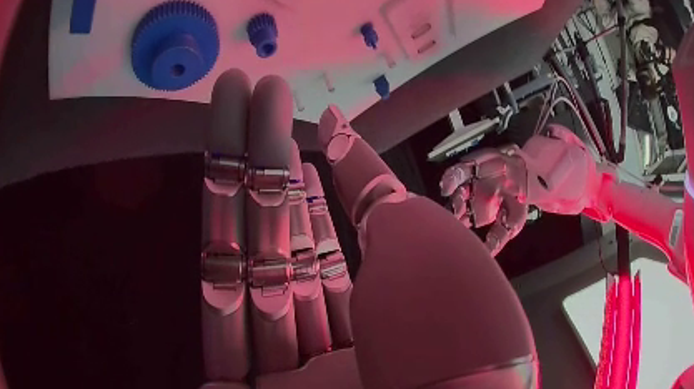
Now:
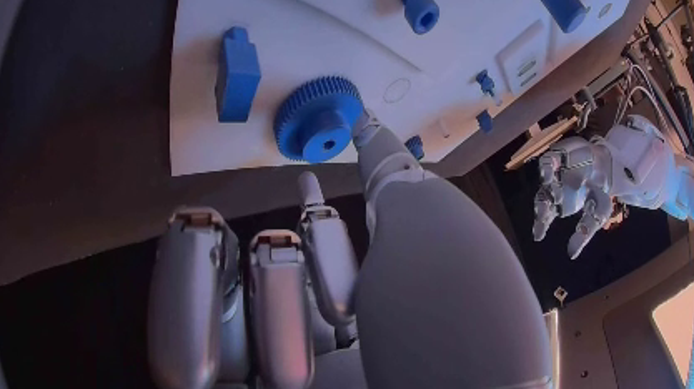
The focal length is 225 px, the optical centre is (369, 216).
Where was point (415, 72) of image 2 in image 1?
[276, 6]
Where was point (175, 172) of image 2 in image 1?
[52, 94]
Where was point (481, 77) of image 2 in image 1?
[365, 29]
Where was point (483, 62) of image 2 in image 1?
[364, 12]
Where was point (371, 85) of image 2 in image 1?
[228, 15]
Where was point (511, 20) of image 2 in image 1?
out of view
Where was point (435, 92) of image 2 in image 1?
[309, 35]
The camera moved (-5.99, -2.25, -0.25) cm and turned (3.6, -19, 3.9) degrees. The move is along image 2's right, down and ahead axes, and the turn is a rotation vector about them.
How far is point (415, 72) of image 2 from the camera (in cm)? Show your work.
Match in image 1: (276, 6)
Lens distortion: too large to triangulate
Depth ≈ 14.7 cm
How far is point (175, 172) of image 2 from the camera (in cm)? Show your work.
Match in image 1: (52, 94)
Lens distortion: too large to triangulate
Depth ≈ 12.0 cm
